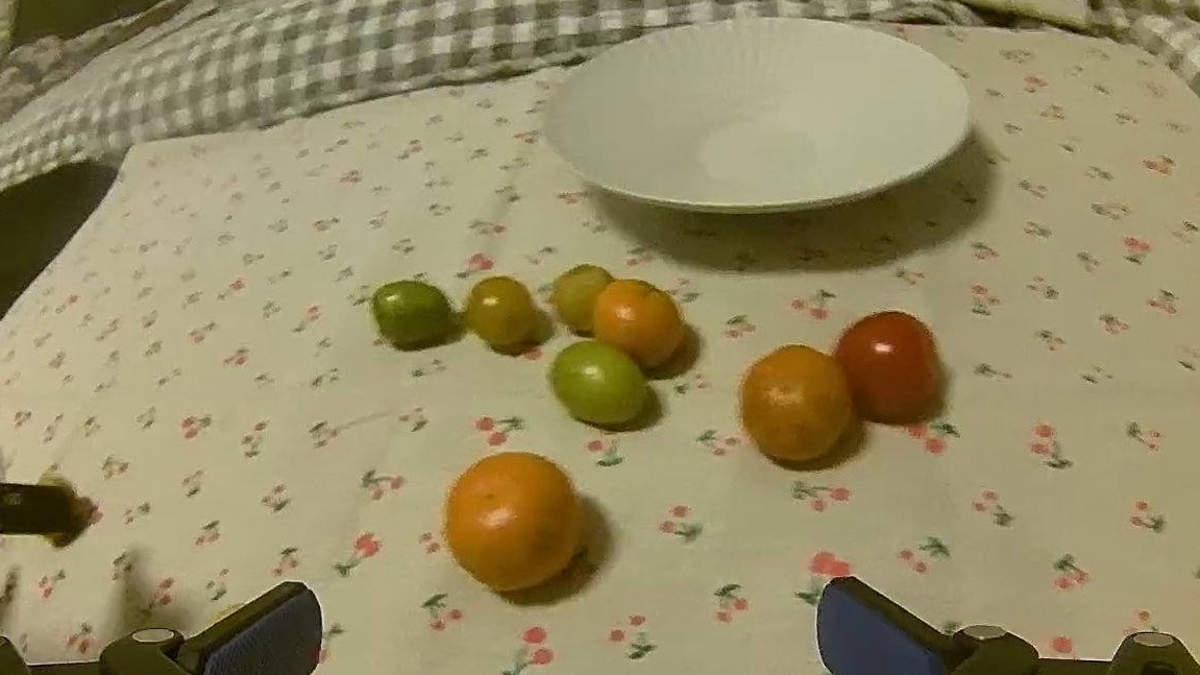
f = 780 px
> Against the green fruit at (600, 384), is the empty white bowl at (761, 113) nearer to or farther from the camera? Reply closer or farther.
farther
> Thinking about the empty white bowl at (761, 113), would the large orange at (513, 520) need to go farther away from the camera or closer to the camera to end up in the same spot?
farther
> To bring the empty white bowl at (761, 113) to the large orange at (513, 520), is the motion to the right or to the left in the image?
left
